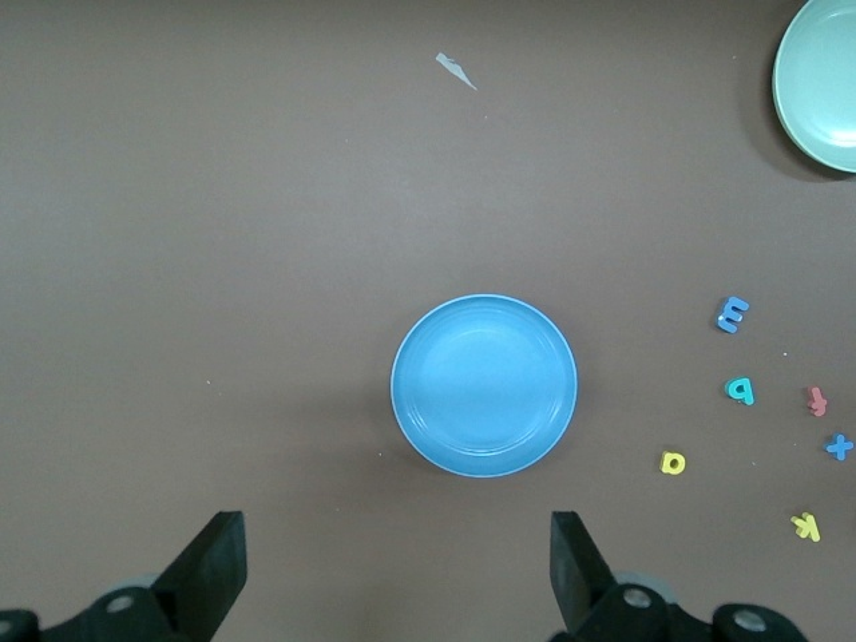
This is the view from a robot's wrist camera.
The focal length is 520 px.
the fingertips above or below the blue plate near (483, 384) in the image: below
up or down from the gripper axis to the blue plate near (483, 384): down
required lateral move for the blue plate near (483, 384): right
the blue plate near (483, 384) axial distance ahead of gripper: 15.8 inches
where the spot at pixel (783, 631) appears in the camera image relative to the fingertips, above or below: below
